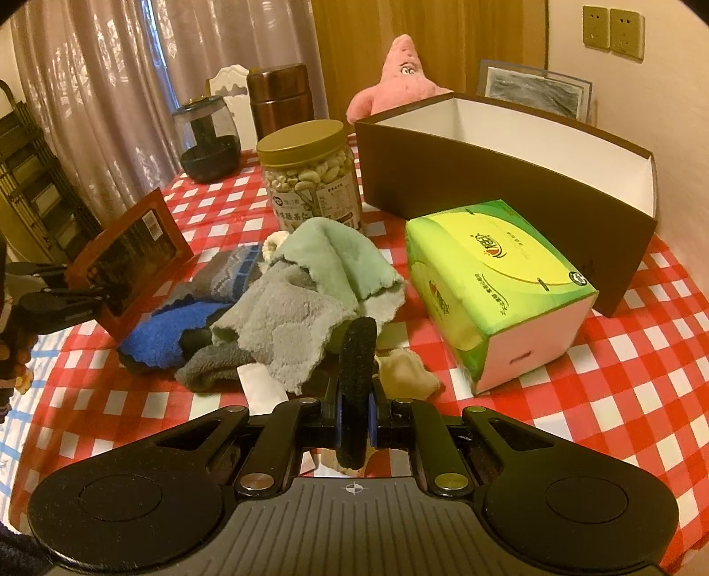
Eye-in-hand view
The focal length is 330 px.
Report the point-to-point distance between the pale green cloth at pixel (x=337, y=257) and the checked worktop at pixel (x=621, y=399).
~271 mm
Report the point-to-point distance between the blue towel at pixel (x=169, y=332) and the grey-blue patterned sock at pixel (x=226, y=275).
~80 mm
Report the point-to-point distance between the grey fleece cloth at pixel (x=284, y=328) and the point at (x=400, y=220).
~247 mm
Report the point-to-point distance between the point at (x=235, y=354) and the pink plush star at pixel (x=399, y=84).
~513 mm
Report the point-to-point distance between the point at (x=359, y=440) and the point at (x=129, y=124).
~1929 mm
